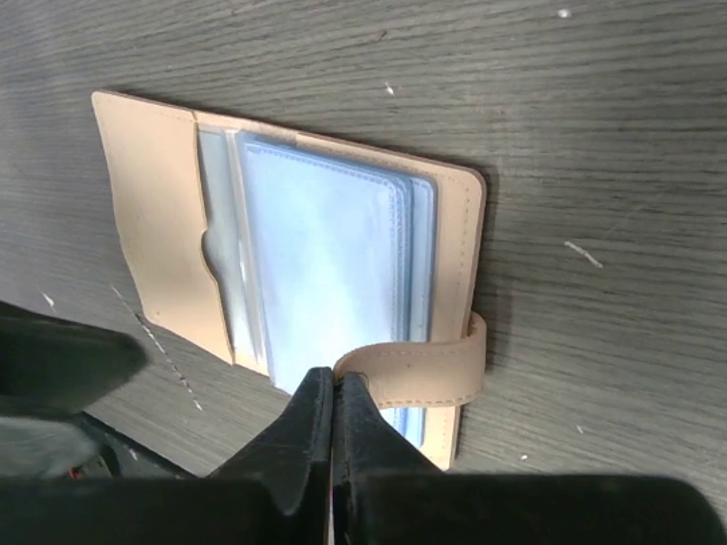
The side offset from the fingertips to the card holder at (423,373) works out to 0.024 meters right.
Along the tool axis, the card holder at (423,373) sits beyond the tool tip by 0.005 meters.
